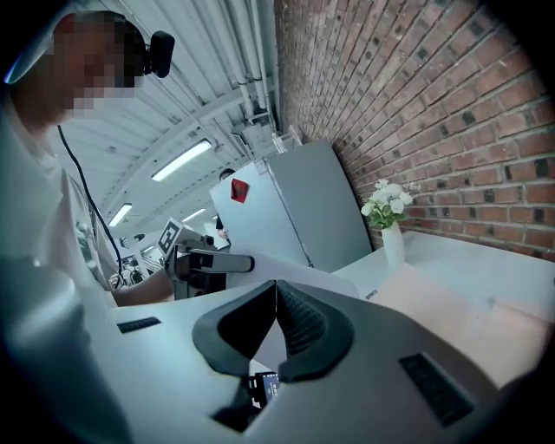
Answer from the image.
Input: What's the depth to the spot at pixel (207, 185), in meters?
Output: 3.534m
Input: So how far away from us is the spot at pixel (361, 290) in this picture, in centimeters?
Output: 39.9cm
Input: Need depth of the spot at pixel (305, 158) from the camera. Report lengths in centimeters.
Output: 89.5cm
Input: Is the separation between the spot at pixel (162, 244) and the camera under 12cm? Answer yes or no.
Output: no
